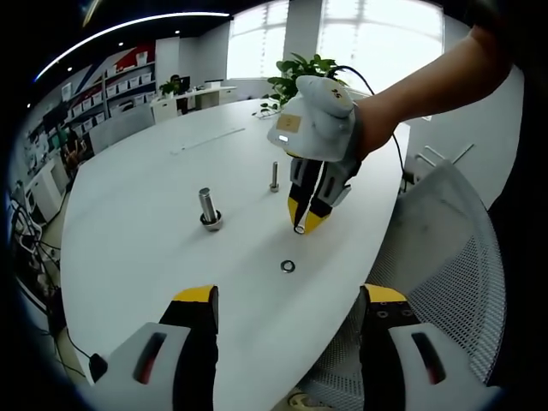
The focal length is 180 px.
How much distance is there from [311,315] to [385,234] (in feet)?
0.69

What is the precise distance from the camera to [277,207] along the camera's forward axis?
313 millimetres

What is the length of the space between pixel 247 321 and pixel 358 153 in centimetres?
21.8

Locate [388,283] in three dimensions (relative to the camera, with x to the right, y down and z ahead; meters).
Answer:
(0.149, 0.106, 0.214)

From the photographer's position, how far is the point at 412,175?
1.27 m

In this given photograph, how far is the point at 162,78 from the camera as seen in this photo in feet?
9.09

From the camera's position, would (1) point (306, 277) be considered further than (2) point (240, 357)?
Yes

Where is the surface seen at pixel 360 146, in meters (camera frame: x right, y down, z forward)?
(0.080, -0.067, 0.172)

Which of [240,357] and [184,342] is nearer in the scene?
[184,342]

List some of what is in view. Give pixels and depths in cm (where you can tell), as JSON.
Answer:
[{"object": "small upright bolt", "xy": [274, 175], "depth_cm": 32.7}, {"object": "mesh chair", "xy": [454, 282]}, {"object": "large upright bolt", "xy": [206, 209], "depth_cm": 24.0}, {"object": "washer", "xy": [298, 228], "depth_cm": 27.8}]

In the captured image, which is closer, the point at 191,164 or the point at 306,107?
the point at 306,107

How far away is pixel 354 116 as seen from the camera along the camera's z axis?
0.14 metres

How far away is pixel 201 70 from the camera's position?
10.773 feet

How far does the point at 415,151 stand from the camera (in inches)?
75.44

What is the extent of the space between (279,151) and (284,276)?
36.6 centimetres

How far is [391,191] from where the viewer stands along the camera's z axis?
391 mm

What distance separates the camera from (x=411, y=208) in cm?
31.1

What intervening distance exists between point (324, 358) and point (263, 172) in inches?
14.32
